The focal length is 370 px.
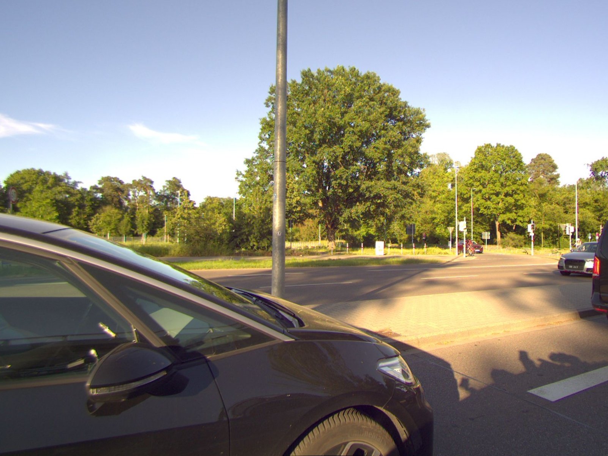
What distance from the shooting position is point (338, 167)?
36.4 metres

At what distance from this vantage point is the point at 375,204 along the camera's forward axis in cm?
4736

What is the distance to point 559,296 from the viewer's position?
7.89 metres

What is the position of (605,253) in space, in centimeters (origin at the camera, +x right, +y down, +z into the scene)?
(478, 38, 561)

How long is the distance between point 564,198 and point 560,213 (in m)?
2.93

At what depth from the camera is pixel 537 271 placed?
1487 centimetres

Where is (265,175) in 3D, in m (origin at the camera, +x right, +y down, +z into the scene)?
(-4.07, -5.42, 40.90)

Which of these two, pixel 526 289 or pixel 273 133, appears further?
pixel 526 289

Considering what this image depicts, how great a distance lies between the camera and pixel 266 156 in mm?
44222

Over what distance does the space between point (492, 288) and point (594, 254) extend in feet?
10.7

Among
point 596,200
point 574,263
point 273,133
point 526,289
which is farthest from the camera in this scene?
point 596,200

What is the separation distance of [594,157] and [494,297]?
294 feet

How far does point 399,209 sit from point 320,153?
1023 cm

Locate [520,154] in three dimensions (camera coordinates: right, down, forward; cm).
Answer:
(4295, -1399, 7156)

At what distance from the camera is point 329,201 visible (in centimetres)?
4604

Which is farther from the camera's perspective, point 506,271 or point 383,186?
point 383,186

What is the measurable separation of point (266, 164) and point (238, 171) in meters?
5.59

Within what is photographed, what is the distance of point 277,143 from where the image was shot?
17.8 feet

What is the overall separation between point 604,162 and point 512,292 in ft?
292

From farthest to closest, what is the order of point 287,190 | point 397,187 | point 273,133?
point 397,187 → point 287,190 → point 273,133

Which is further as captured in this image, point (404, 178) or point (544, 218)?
point (544, 218)

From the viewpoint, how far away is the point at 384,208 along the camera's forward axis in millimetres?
48552

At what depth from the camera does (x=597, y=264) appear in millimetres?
5784
